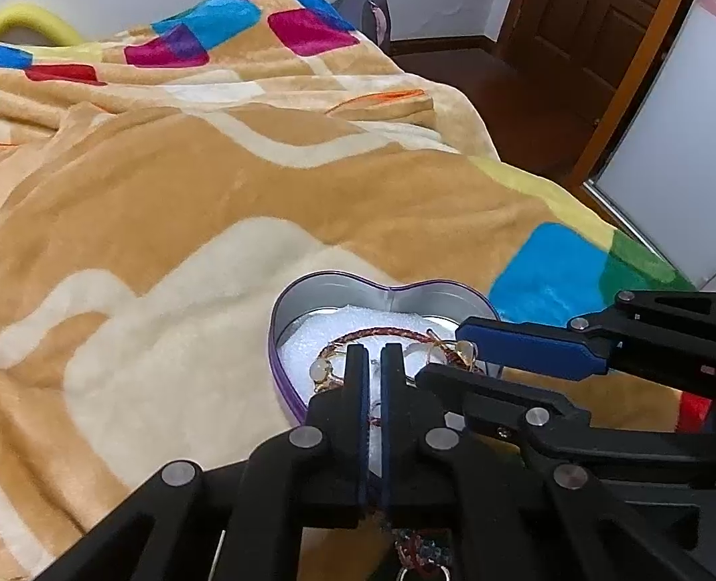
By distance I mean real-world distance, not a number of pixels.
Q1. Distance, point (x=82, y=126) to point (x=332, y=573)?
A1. 33.7 cm.

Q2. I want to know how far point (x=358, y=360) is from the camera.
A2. 11.7 cm.

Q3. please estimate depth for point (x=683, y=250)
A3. 92.9 cm.

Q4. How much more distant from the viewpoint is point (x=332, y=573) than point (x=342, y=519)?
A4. 6.0 cm.

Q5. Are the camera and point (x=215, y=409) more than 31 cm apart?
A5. No.

